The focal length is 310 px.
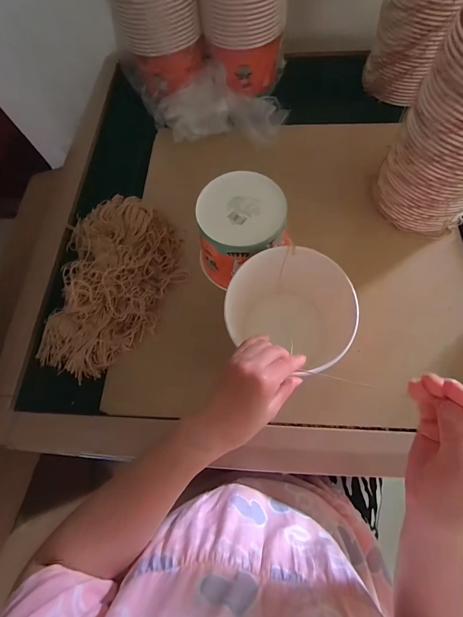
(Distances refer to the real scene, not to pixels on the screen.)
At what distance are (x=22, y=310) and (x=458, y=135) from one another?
2.337ft

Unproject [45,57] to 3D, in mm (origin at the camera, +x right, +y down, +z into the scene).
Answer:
(-629, -856, 1008)

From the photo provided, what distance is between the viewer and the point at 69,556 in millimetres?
323

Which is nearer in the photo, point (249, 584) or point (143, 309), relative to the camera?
point (249, 584)

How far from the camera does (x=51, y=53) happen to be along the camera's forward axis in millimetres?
1011

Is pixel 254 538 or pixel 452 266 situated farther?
pixel 452 266

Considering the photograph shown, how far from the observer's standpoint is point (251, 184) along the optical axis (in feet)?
1.46

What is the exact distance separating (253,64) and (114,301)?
0.54 m

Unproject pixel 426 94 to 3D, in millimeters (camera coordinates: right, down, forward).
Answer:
(252, -279, 369)

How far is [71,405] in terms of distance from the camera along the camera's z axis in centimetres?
51.2

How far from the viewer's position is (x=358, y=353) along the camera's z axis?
47.7cm

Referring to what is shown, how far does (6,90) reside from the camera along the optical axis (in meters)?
0.96

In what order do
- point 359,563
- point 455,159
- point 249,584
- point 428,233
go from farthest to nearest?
1. point 428,233
2. point 359,563
3. point 455,159
4. point 249,584

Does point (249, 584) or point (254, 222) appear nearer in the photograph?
point (249, 584)

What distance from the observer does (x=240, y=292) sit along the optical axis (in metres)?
0.40

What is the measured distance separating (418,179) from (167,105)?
48.9cm

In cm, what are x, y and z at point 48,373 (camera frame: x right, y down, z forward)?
(-29.8, 10.2, 52.8)

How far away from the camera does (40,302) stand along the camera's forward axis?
0.57m

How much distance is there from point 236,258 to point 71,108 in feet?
3.81

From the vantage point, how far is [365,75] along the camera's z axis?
65.4 cm

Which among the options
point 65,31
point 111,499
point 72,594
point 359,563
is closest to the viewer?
point 72,594

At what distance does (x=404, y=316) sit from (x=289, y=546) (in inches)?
13.23

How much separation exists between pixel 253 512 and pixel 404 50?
818 mm
